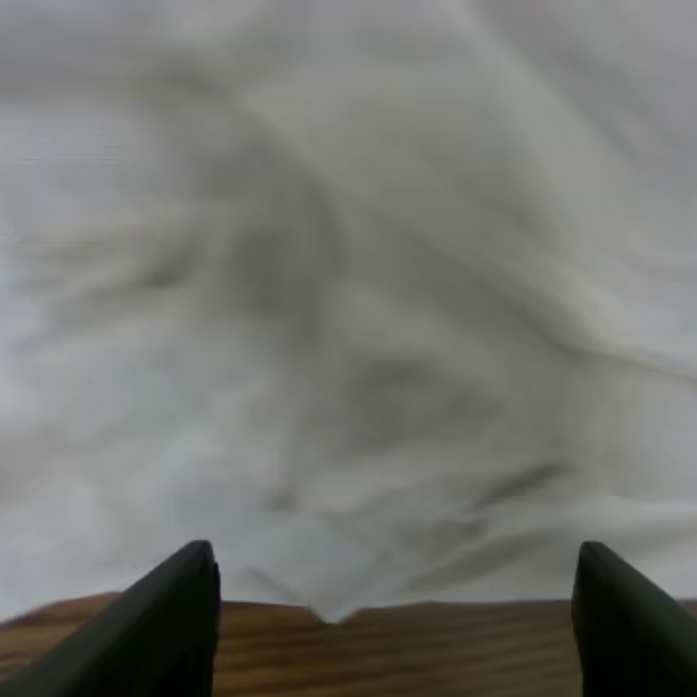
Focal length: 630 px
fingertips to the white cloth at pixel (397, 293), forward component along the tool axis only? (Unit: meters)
0.076 meters from the fingertips.
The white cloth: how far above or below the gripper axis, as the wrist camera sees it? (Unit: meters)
Just 0.016 meters up.
